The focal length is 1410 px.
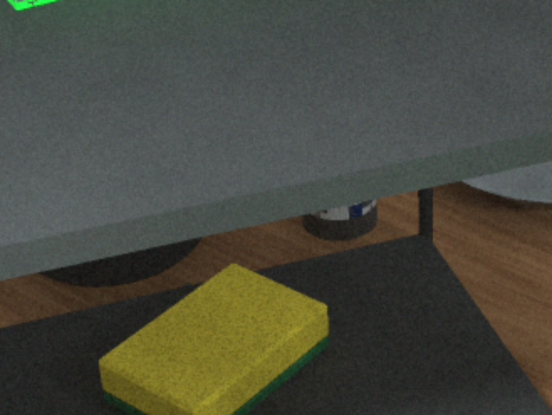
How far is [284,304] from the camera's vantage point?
71.5cm

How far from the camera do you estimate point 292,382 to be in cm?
70.5

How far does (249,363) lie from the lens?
67.8 centimetres

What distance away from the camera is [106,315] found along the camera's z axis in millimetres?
760

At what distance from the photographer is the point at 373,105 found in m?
0.446

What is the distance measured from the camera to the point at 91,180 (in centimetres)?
41.8

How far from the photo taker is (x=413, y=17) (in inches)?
19.55

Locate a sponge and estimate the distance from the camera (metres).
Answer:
(213,355), 0.685 metres

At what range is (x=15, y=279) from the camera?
32.04 inches
